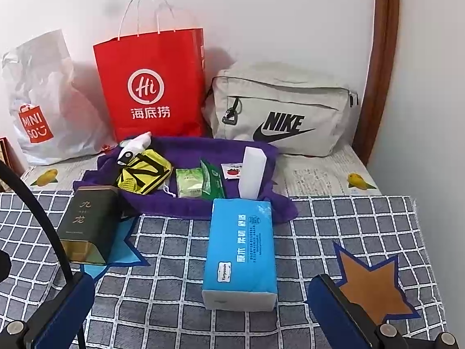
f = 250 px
Width across the blue tissue pack near (241, 264), please. Measure in mm. No need to be exact. Number only.
84
Measure the straight-line distance from the blue tissue pack near (241, 264) to the purple towel near (184, 152). Measure in mm. No need to be exact. Number only.
346
